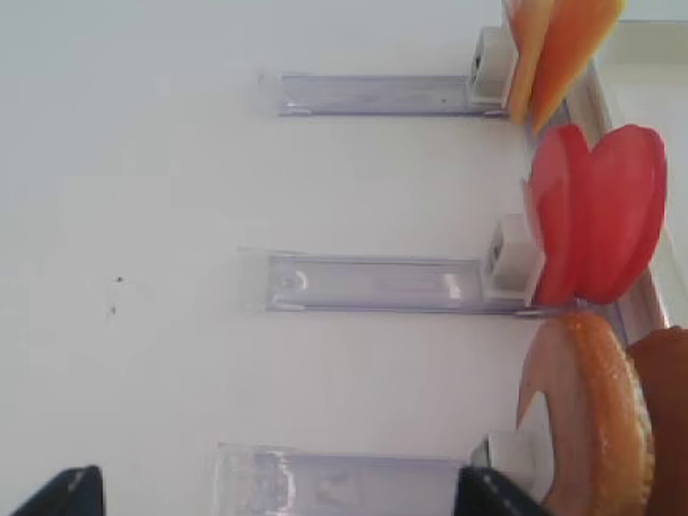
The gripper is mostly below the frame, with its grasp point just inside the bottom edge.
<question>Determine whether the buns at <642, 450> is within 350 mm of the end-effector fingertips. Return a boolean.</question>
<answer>True</answer>
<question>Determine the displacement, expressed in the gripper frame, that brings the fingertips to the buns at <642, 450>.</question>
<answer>112 mm right / 53 mm down / 101 mm forward</answer>
